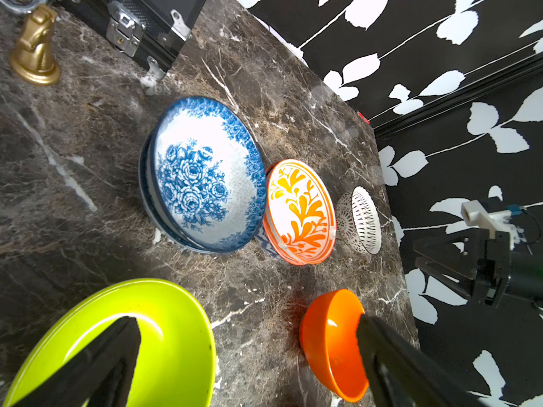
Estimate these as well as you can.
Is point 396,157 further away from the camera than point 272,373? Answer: Yes.
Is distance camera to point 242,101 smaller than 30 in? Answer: Yes.
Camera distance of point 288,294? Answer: Approximately 12.6 in.
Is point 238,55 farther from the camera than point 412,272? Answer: No.
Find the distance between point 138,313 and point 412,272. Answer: Approximately 31.4 in.
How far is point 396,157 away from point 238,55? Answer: Approximately 27.0 in.
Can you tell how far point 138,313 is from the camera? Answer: Approximately 6.6 in.
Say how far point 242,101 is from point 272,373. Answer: Approximately 13.3 in.
